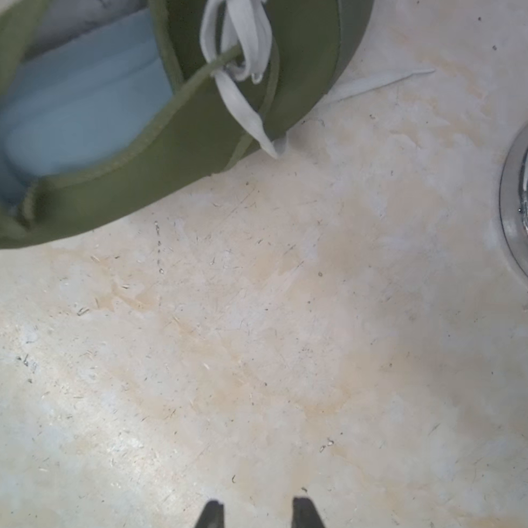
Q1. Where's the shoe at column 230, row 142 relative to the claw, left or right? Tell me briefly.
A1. Left, that's it.

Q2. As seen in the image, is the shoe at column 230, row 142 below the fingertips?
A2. No.

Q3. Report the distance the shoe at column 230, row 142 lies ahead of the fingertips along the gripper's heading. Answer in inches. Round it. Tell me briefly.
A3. 6 inches more.

